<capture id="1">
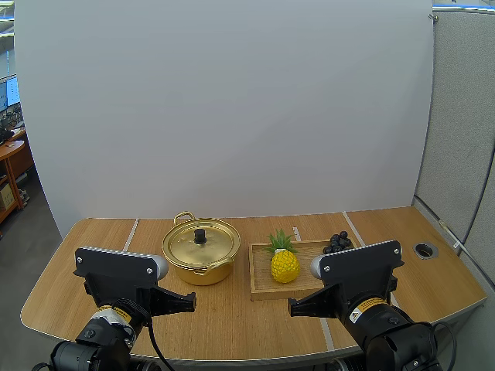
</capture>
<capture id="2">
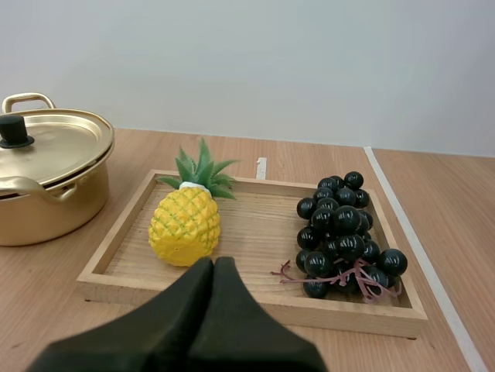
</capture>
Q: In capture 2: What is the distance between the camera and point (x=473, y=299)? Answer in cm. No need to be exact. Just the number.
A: 26
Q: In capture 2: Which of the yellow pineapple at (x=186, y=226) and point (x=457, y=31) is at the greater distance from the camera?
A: point (x=457, y=31)
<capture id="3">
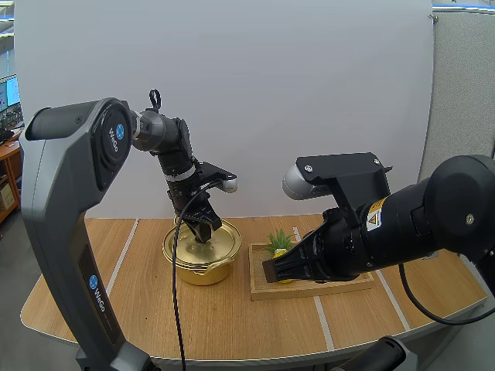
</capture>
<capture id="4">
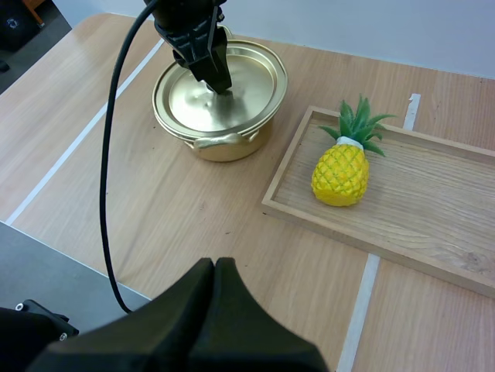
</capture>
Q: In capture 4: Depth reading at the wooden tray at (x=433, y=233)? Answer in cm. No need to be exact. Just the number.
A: 32
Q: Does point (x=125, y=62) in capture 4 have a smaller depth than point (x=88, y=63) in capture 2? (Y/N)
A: N
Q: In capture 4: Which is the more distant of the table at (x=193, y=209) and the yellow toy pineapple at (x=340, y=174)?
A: table
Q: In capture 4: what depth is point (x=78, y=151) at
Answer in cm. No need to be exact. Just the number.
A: 45
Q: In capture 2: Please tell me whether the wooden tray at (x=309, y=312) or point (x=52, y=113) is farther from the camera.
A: point (x=52, y=113)
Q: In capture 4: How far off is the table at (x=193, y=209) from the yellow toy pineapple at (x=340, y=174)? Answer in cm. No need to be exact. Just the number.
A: 18
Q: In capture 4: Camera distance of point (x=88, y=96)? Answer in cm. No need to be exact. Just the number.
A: 51
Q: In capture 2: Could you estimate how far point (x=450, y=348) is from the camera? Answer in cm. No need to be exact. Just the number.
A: 22
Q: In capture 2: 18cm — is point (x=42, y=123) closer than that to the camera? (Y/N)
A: N
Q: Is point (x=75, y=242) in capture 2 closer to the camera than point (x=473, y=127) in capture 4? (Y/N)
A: Y
